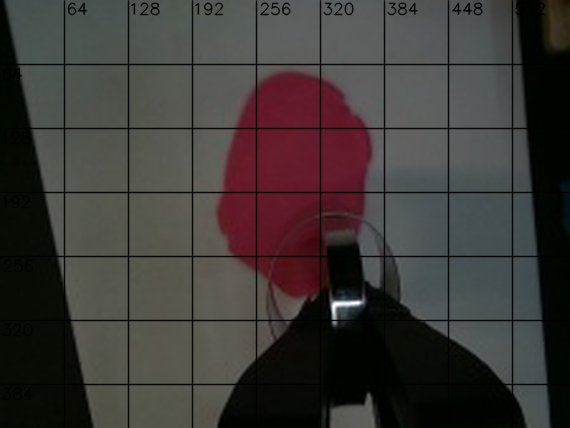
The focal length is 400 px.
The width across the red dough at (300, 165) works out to 79 mm.
